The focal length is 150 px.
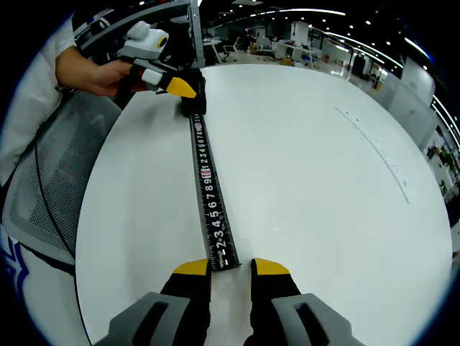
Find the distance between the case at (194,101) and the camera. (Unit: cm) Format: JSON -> {"estimate_cm": 24.2}
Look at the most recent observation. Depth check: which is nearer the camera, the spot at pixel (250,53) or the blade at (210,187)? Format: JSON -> {"estimate": "blade at (210,187)"}
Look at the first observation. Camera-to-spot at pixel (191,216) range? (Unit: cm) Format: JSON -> {"estimate_cm": 15.0}
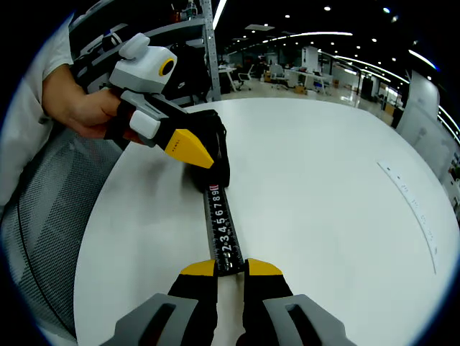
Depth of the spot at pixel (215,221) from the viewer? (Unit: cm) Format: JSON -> {"estimate_cm": 14.5}
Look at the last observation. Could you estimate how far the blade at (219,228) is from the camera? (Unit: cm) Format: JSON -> {"estimate_cm": 13.8}
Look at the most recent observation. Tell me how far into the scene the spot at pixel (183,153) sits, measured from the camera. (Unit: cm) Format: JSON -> {"estimate_cm": 13.8}
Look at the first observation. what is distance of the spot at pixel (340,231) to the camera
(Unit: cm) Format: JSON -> {"estimate_cm": 13.1}
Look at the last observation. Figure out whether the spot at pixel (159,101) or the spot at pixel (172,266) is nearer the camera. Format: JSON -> {"estimate": "spot at pixel (172,266)"}
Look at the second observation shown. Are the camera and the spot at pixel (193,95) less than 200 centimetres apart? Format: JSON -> {"estimate": true}
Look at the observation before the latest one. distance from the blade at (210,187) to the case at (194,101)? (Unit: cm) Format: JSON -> {"estimate_cm": 17.9}
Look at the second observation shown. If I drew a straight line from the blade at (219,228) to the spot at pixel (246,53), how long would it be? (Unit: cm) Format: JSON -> {"estimate_cm": 608.4}
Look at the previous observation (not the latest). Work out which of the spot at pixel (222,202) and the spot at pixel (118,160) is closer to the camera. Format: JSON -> {"estimate": "spot at pixel (222,202)"}
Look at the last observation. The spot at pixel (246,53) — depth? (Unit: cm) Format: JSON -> {"estimate_cm": 399.2}
